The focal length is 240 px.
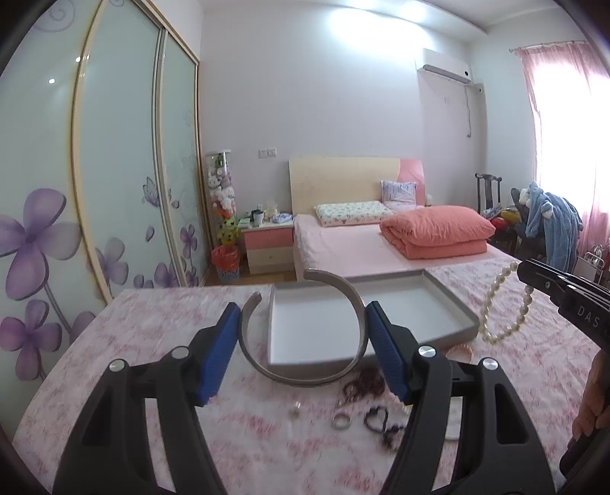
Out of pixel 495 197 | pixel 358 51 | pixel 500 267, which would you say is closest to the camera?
pixel 500 267

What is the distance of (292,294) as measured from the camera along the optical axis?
44.5 centimetres

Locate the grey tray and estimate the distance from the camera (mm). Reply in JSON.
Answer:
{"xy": [456, 310], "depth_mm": 340}

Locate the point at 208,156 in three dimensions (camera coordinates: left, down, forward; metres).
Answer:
(0.889, -0.861, 1.944)

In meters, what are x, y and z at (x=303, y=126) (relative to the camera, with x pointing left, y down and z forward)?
(0.007, -1.196, 2.085)

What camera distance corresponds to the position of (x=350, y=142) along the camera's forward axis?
217.9 cm

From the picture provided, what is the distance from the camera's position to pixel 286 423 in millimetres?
206

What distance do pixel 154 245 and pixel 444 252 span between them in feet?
5.80

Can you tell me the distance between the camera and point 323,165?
2.18 m

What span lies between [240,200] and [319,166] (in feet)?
2.79

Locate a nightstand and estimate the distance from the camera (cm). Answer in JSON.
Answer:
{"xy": [269, 244], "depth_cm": 207.5}

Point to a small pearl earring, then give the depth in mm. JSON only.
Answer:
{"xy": [294, 411], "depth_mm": 220}

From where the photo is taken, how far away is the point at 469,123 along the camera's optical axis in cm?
216.9

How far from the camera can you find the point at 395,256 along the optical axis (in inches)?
52.55

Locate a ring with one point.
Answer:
[342,422]

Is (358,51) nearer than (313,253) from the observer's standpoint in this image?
No

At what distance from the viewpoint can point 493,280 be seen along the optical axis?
1.419 feet

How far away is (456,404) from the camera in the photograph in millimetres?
189

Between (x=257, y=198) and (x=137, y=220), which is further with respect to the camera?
(x=257, y=198)

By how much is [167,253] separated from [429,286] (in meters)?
1.54

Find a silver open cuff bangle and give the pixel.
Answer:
(305, 377)

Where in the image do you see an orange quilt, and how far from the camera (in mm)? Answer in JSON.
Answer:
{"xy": [437, 232], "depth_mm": 1196}

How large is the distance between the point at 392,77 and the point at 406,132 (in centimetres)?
66.7
